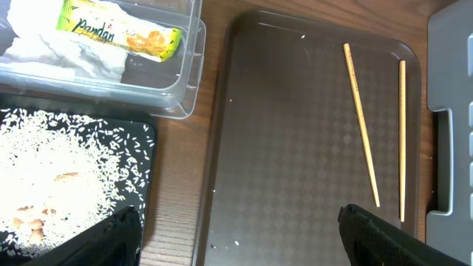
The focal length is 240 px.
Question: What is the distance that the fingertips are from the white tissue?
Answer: around 0.297 meters

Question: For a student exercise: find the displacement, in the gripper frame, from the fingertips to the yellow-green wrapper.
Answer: left by 0.174 meters, then up by 0.070 meters, then forward by 0.247 meters

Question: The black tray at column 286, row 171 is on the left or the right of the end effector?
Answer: right

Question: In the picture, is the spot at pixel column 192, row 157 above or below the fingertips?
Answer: above

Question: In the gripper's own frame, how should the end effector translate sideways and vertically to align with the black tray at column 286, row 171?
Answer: right by 0.065 meters, then down by 0.116 meters

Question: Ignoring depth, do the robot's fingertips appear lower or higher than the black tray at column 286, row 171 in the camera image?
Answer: lower

